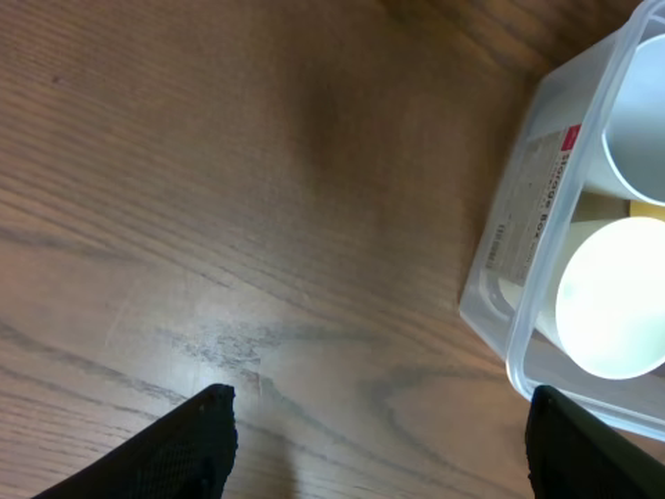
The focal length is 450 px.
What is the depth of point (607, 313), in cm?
21.2
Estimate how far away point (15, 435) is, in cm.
25.0
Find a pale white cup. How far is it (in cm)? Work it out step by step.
Location: (618, 311)
Edge pixels: (596, 374), (650, 220)
Apparent size = sqrt((650 - 596)^2 + (374 - 220)^2) = 163 px
Real size ≈ 7.6 cm
Distance from the camera = focal length * real size / apparent size = 450 * 7.6 / 163 = 21.0 cm
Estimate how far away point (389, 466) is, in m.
0.293
